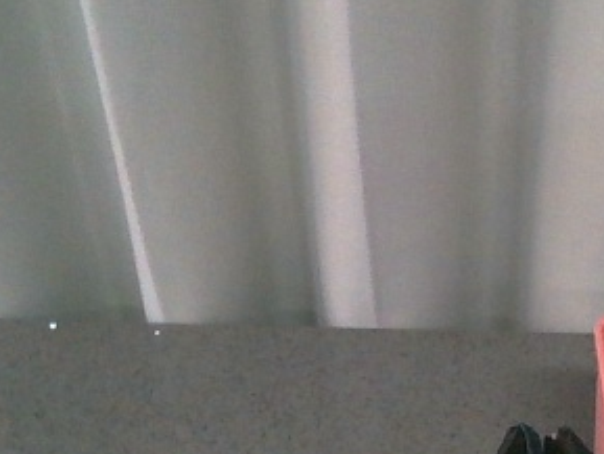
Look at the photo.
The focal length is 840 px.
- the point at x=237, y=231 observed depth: 0.661 m.
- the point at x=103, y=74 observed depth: 0.565 m.
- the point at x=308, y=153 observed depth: 0.597 m.
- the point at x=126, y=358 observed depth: 0.641 m.
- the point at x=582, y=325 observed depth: 0.618 m.
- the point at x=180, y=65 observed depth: 0.583 m.
